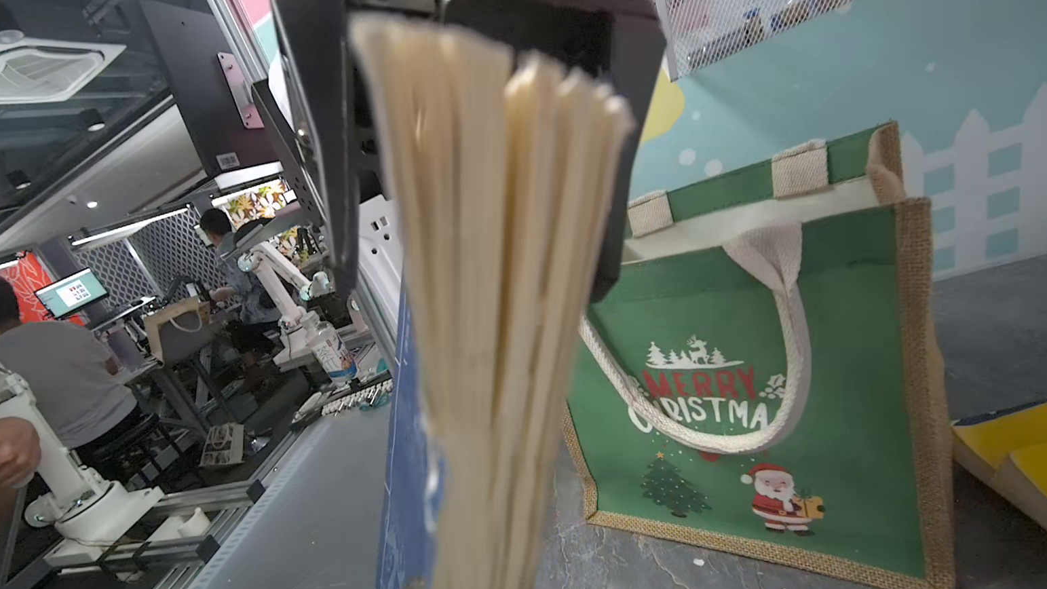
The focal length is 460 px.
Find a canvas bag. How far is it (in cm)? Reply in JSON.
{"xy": [685, 441], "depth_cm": 33.0}
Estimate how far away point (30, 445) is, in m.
0.73
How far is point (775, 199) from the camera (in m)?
0.39
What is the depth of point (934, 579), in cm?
28.9
